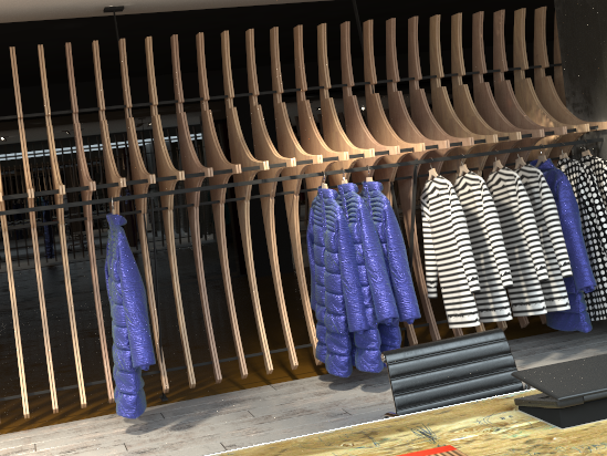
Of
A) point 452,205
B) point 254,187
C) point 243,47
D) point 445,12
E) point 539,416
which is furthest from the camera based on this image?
point 254,187

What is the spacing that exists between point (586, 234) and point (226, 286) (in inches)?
101

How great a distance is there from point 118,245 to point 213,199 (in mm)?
1318

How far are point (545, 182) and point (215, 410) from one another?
2.67 m

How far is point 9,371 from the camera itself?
28.8 feet

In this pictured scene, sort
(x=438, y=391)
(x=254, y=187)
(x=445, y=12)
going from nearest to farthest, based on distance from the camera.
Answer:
(x=438, y=391), (x=445, y=12), (x=254, y=187)

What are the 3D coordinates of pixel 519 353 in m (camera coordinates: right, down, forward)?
(1.52, 0.88, 6.98)

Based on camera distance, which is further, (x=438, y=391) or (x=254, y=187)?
(x=254, y=187)

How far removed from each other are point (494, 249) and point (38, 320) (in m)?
7.16

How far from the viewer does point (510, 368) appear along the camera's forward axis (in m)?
3.45

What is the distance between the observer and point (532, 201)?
6.81 m

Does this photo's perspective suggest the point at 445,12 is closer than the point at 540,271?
No

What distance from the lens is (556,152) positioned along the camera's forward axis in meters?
7.70

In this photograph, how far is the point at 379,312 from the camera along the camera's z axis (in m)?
6.19

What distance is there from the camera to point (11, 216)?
43.1 ft

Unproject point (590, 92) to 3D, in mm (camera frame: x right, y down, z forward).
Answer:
(2128, -1002, 7187)

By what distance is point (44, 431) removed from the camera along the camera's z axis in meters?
6.41

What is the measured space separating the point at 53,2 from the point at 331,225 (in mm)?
2385

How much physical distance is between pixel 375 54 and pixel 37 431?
8.76m

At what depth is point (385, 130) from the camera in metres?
7.17

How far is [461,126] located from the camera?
720cm

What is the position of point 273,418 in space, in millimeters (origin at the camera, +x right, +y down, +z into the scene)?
(-180, 1149, 6022)
